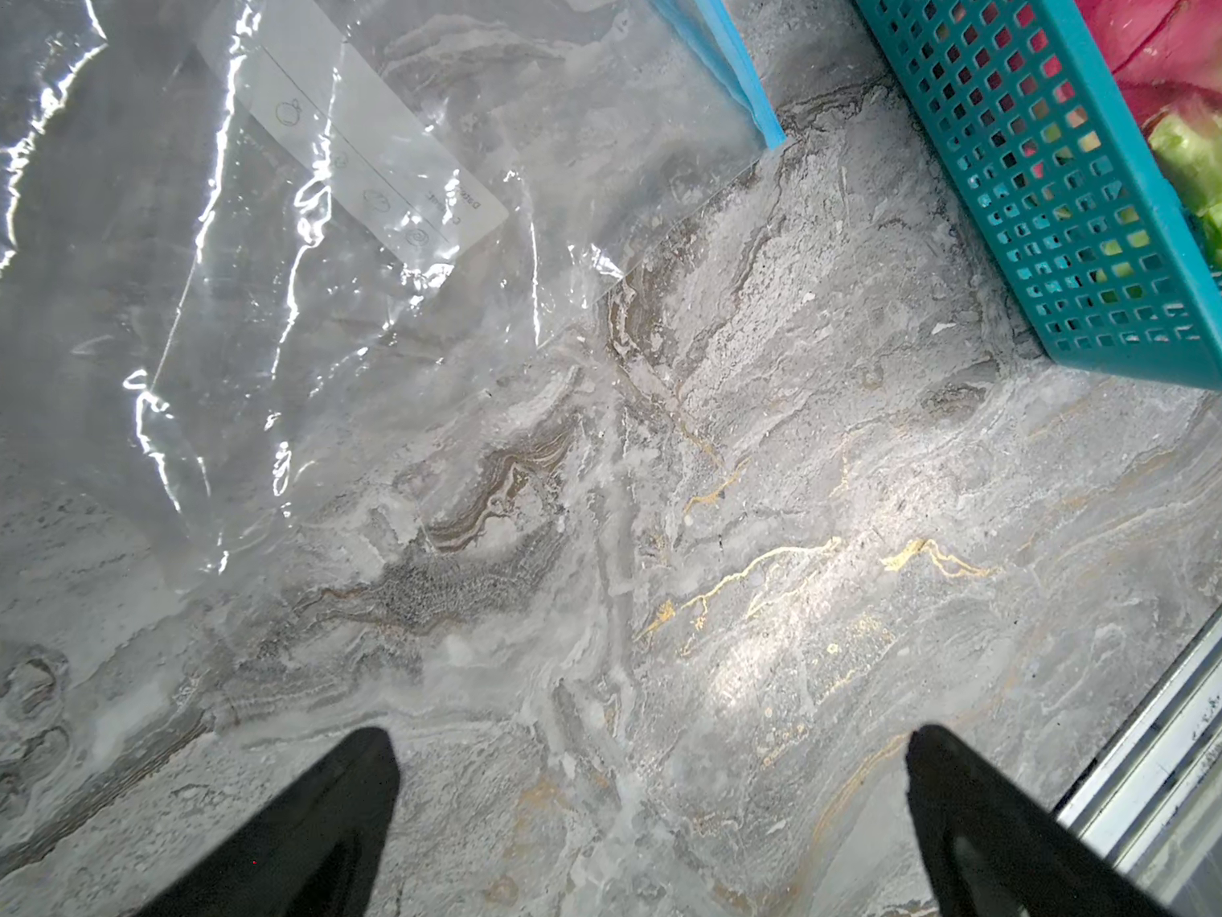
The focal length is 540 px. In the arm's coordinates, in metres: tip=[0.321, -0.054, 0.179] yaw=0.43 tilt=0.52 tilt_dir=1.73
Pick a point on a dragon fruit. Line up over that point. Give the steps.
Dragon fruit: at (1191, 58)
Going straight down, the gripper lands at: (604, 579)
Error right in the image ≈ 0.246 m
Error up in the image ≈ 0.214 m
Image right, in the arm's axes = (cos(yaw), sin(yaw)) = (cos(0.43), sin(0.43)) = (0.909, 0.417)
Image up, in the arm's axes = (-sin(yaw), cos(yaw)) = (-0.417, 0.909)
Move = error right · image right + error up · image up = 0.246 · (0.909, 0.417) + 0.214 · (-0.417, 0.909) = (0.134, 0.297) m
Target = tip + move = (0.321, -0.054) + (0.134, 0.297) = (0.455, 0.243) m
Length of the move = √(0.134² + 0.297²) = 0.326 m
Lined up to begin with (within 0.02 m)? 0.326 ≥ 0.02, so no
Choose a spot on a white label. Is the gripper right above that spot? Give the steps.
White label: at (306, 85)
Going straight down, the gripper lands at: (604, 579)
Error right in the image ≈ -0.135 m
Error up in the image ≈ 0.210 m
Image right, in the arm's axes = (cos(yaw), sin(yaw)) = (cos(0.43), sin(0.43)) = (0.909, 0.417)
Image up, in the arm's axes = (-sin(yaw), cos(yaw)) = (-0.417, 0.909)
Move = error right · image right + error up · image up = -0.135 · (0.909, 0.417) + 0.210 · (-0.417, 0.909) = (-0.210, 0.135) m
Target = tip + move = (0.321, -0.054) + (-0.210, 0.135) = (0.111, 0.081) m
Length of the move = √((-0.210)² + 0.135²) = 0.250 m
Lined up (within 0.02 m)? 0.250 ≥ 0.02, so no
